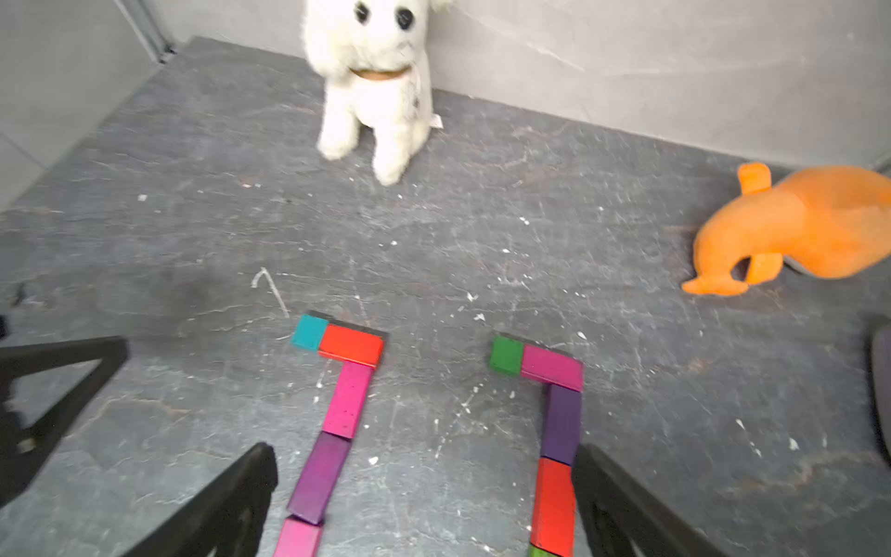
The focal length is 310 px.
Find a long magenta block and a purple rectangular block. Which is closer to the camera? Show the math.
Long magenta block: pixel (298, 538), depth ≈ 24.9 cm
Purple rectangular block: pixel (561, 432), depth ≈ 28.3 cm
Compare the depths: 24.9 < 28.3
Closer: long magenta block
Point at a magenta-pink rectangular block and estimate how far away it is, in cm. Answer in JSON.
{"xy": [345, 411], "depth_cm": 28.7}
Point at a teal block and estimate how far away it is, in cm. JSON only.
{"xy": [311, 327], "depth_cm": 31.8}
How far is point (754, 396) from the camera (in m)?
0.316
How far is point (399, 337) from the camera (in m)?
0.332
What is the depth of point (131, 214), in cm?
39.2
